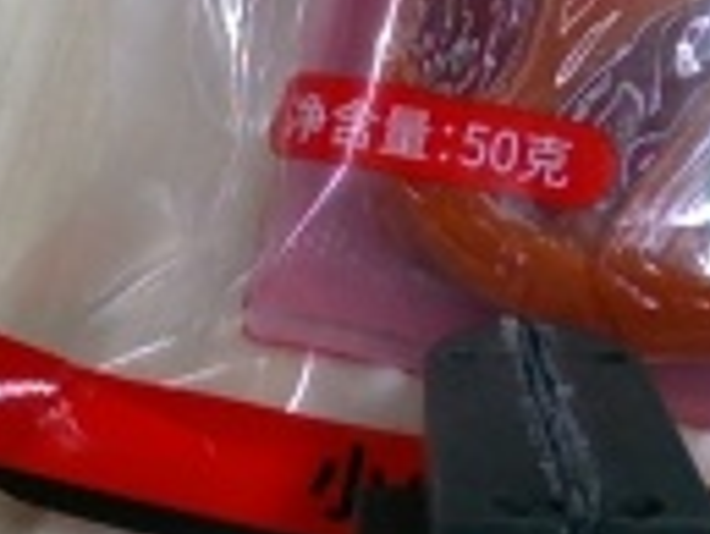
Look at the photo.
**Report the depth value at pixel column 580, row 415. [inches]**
About 3.2 inches.

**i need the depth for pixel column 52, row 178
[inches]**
About 5.0 inches.

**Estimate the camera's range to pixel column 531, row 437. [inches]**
About 3.1 inches.

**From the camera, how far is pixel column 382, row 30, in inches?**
About 3.5 inches.

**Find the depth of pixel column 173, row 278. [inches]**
About 4.1 inches.

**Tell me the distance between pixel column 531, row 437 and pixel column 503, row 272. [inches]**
About 0.6 inches.

